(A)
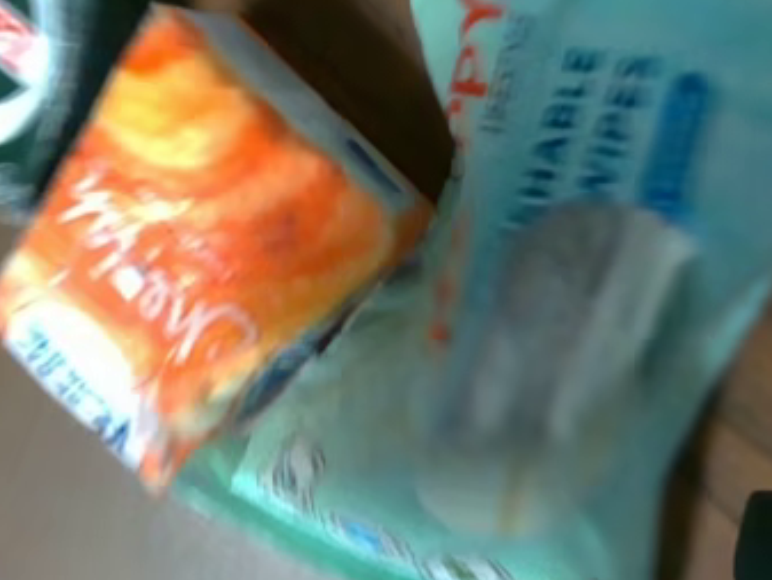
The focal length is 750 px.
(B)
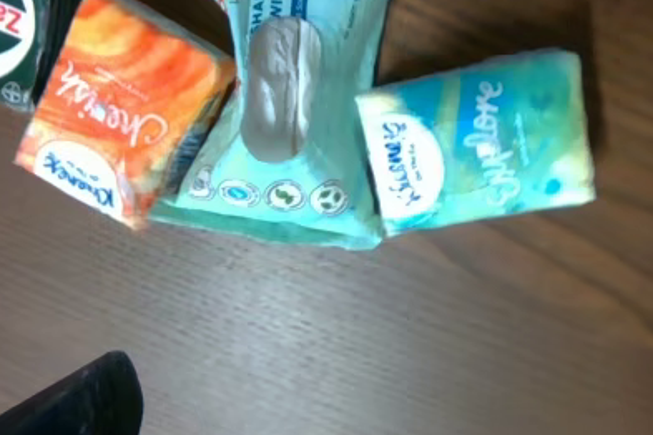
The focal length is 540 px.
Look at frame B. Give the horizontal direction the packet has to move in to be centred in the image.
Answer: left
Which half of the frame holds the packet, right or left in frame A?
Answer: left
